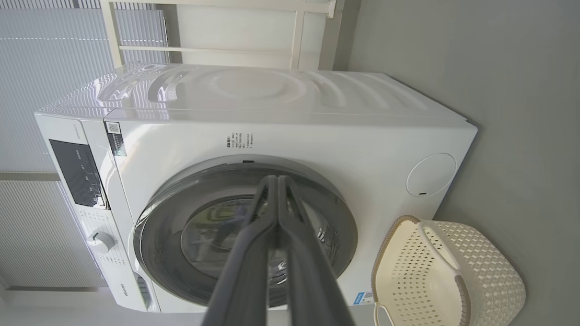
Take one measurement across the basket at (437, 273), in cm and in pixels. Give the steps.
Actual size ≈ 28.3 cm
Edge pixels: (372, 273), (517, 273)
Size in pixels = 517 − 372 = 145 px
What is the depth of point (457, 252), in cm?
39.7
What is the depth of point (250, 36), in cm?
111.1
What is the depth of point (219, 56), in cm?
114.4
